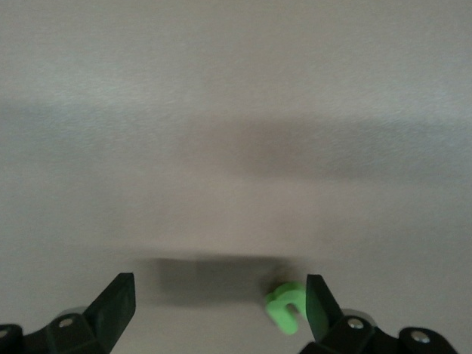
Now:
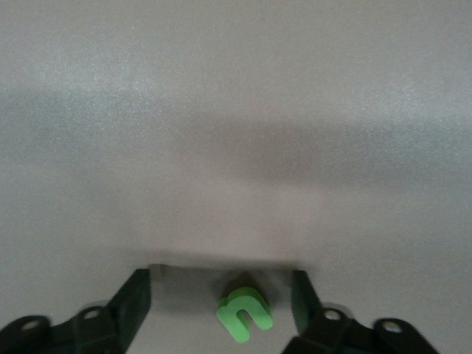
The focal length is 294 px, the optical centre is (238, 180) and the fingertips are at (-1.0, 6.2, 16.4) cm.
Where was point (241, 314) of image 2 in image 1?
[289, 307]
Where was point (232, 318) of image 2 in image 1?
[281, 312]
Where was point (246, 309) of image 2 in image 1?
[294, 303]
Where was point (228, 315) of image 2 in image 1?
[277, 308]
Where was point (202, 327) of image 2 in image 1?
[249, 322]
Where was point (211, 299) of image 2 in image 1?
[257, 294]
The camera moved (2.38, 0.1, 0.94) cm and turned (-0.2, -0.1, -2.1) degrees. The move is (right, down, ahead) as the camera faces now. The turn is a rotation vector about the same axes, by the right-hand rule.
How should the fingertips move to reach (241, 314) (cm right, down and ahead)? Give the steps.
Match in image 1: (289, 307)
Lens distortion: small
Without the rotation = (289, 307) rotated by (0.2, 0.1, 2.1) degrees = (285, 308)
Parallax in x = 285 - 241 = 44 px
Pixels from centre = 285 - 238 = 47 px
Depth = (focal length * move right - pixels from centre * move ahead) / parallax = (294 * 2.38 - 47 * 0.94) / 44 = (699.72 - 44.18) / 44 = 655.54 / 44 = 14.9 cm
Right of the camera = (x - centre x) * depth / focal length = (241 - 238) * 14.9 / 294 = 0.2 cm
Down from the camera = (y - centre y) * depth / focal length = (314 - 180) * 14.9 / 294 = 6.8 cm
From the fingertips = (right, down, depth) - fingertips = (0.2, 6.8, 14.9) - (-1.0, 6.2, 16.4) = (1.2, 0.6, -1.5) cm
If I closed now, would that point be between the fingertips? yes
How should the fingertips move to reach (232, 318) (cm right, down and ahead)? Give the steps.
Match in image 1: (281, 312)
Lens distortion: small
Without the rotation = (281, 312) rotated by (0.2, 0.1, 2.1) degrees = (277, 312)
Parallax in x = 277 - 232 = 45 px
Pixels from centre = 277 - 238 = 39 px
Depth = (focal length * move right - pixels from centre * move ahead) / parallax = (294 * 2.38 - 39 * 0.94) / 45 = (699.72 - 36.66) / 45 = 663.06 / 45 = 14.7 cm
Right of the camera = (x - centre x) * depth / focal length = (232 - 238) * 14.7 / 294 = -0.3 cm
Down from the camera = (y - centre y) * depth / focal length = (318 - 180) * 14.7 / 294 = 6.9 cm
From the fingertips = (right, down, depth) - fingertips = (-0.3, 6.9, 14.7) - (-1.0, 6.2, 16.4) = (0.7, 0.7, -1.7) cm
If I closed now, would that point be between the fingertips? yes
